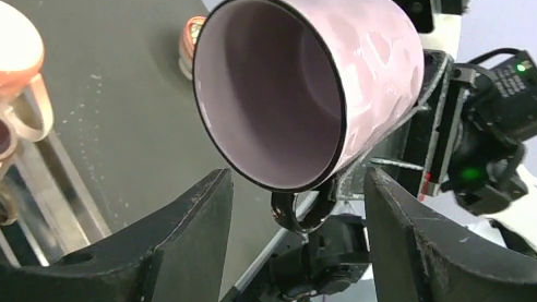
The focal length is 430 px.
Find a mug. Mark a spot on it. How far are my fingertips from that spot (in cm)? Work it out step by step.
Where the fingertips would meet: at (296, 178), depth ≈ 14.9 cm
Mug: at (308, 73), depth ≈ 24.0 cm
Forward = object depth - fingertip depth = 24.0 - 14.9 = 9.1 cm
Right of the fingertips ≈ 0.7 cm
Down from the fingertips ≈ -4.7 cm
Distance = √(forward² + right² + down²) = √(9.1² + 0.7² + (-4.7)²) = 10.3 cm
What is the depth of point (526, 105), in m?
0.32
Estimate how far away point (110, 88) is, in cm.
52.8
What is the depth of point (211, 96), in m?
0.20
